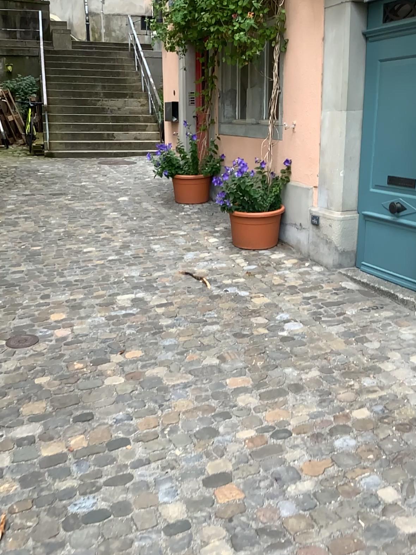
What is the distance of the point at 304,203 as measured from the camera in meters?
4.91

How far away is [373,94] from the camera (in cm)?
419

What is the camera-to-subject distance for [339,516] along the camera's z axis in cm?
209

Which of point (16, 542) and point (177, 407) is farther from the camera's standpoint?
point (177, 407)

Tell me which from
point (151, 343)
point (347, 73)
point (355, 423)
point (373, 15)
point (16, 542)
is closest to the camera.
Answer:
point (16, 542)

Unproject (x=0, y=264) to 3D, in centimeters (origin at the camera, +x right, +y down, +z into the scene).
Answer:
(-174, -11, 476)

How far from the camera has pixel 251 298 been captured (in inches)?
160

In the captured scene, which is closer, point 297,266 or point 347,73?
point 347,73

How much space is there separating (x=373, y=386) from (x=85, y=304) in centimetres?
206

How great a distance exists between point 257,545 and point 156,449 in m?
0.67

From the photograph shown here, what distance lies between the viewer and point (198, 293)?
4.17 metres

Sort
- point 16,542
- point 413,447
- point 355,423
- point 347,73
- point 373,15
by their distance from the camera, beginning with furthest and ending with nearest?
1. point 347,73
2. point 373,15
3. point 355,423
4. point 413,447
5. point 16,542

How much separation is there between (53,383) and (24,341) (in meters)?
0.57

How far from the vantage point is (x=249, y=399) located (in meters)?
2.84

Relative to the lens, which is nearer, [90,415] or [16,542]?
[16,542]

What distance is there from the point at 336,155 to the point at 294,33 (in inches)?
48.0

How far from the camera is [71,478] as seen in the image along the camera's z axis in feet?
7.62

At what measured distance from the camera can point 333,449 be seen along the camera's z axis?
2.45 m

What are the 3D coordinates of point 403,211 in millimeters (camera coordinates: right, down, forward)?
(1407, -477, 4040)

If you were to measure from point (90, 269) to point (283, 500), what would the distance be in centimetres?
293

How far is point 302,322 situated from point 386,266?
1.01m

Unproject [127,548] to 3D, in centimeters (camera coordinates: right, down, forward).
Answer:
(-28, 93, 198)

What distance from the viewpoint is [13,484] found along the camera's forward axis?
2.29 meters
